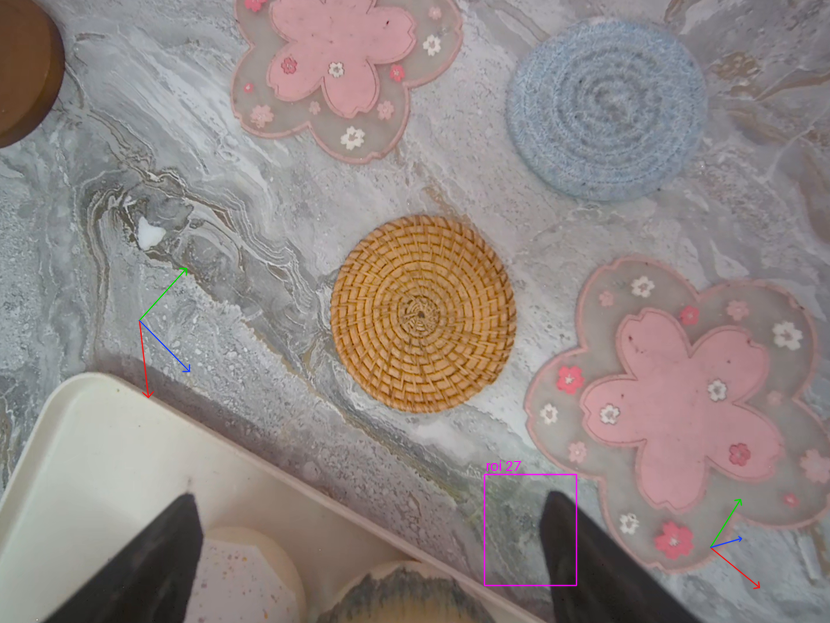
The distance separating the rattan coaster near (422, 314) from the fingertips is 14.7 cm.
